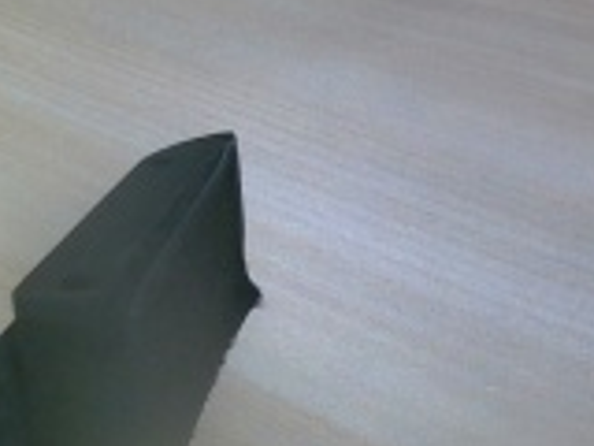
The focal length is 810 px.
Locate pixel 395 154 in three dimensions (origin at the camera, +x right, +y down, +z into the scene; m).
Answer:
(0.021, -0.015, 0.171)

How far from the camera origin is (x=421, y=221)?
0.16m

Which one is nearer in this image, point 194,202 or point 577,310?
point 194,202

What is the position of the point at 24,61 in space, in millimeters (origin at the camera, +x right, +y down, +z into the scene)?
(-68, -42, 216)

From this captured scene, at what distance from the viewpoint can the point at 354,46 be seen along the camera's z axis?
0.18 m

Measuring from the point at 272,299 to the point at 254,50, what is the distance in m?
0.06

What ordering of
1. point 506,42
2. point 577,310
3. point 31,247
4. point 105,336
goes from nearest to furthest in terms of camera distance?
point 105,336 < point 577,310 < point 506,42 < point 31,247

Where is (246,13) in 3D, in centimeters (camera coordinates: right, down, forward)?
(-1.2, -5.2, 19.9)

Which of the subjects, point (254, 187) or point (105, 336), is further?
point (254, 187)

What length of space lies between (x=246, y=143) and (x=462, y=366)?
0.07 meters

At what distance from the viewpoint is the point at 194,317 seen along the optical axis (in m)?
0.09

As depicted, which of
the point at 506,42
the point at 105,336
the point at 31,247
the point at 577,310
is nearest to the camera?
the point at 105,336

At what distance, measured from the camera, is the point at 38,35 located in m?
0.22

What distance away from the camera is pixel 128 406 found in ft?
0.25

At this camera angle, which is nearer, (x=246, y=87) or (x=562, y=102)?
(x=562, y=102)

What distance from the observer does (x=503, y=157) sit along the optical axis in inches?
6.40

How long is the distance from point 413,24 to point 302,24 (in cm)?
2.8

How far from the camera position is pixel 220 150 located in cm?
9.8

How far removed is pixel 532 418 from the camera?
14.2 centimetres

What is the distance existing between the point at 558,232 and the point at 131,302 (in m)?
0.10

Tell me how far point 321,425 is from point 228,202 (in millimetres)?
71

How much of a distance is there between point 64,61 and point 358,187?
0.09 m

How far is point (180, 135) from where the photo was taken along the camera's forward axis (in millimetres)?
192
